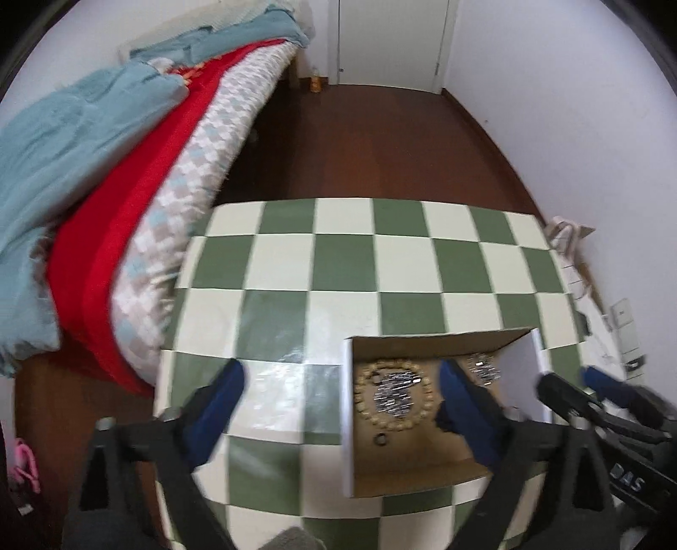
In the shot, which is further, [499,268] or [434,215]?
[434,215]

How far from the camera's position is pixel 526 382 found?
0.19m

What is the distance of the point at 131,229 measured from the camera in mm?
281

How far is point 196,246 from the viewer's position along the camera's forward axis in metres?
0.31

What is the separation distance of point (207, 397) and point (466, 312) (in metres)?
0.28

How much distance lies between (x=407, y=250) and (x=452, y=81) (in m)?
2.10

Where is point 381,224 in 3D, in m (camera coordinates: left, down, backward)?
(-0.053, -0.081, -0.330)

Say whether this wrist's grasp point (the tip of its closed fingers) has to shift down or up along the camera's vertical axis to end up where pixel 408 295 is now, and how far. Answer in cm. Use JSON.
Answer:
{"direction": "up", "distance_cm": 2.6}

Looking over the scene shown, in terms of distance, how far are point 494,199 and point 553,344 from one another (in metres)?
1.03

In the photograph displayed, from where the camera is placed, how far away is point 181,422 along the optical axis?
67mm

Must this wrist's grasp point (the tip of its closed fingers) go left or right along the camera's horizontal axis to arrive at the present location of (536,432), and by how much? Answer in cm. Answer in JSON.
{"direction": "right", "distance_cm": 6.1}

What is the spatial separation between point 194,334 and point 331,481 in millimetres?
212

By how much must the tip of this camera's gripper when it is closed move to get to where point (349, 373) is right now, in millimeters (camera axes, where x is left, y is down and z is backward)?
(-6, 26, -44)

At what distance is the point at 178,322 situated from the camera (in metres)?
0.26

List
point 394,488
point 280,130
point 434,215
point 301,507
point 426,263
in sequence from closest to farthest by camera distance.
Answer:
point 394,488 < point 301,507 < point 426,263 < point 434,215 < point 280,130

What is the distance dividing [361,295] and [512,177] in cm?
130.7

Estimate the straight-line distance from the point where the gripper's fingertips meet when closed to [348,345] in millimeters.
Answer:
55

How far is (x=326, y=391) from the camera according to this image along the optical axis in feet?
0.77

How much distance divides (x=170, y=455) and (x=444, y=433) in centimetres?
24.1

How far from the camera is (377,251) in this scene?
310mm

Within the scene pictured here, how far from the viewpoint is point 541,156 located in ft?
2.62

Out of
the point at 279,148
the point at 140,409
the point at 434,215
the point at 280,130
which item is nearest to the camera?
the point at 434,215

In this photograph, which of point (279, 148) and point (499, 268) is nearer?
point (499, 268)

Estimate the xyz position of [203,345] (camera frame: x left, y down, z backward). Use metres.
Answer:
(0.150, 0.064, -0.250)

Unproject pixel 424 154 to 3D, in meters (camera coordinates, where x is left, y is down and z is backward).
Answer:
(-0.426, -0.677, -1.154)

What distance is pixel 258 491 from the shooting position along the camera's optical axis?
18.3cm

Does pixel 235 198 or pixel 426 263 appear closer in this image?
pixel 426 263
